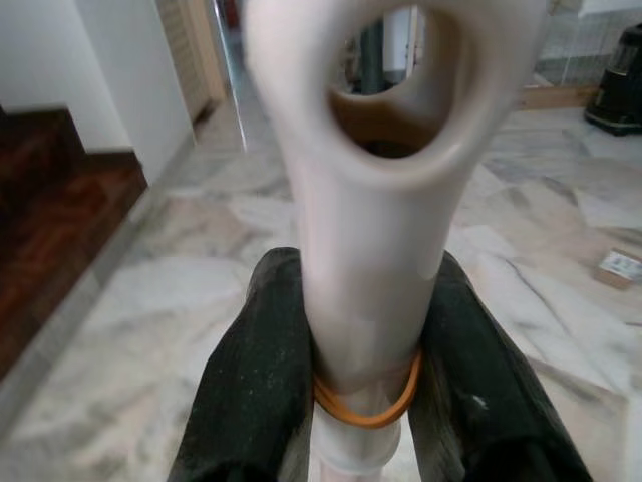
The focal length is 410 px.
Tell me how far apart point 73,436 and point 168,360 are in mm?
239

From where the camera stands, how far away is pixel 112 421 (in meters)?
0.906

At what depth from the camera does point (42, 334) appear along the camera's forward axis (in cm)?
99.9

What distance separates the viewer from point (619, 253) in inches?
45.46

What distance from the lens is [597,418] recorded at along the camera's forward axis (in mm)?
843

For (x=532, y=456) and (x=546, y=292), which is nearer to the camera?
(x=532, y=456)

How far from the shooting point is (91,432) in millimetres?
891

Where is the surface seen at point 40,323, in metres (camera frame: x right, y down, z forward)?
(-0.693, 0.207, 0.993)

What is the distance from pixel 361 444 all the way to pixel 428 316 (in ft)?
0.118

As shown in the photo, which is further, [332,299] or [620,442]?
[620,442]

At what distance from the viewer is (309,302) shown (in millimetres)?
65

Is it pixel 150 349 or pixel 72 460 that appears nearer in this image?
pixel 72 460

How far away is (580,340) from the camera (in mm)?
970

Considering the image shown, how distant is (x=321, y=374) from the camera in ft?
0.230

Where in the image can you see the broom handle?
(366, 242)

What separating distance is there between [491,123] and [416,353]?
42 mm

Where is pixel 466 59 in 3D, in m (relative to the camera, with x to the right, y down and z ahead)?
(0.023, -0.029, 0.065)

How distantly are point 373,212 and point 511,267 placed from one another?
1.237 meters
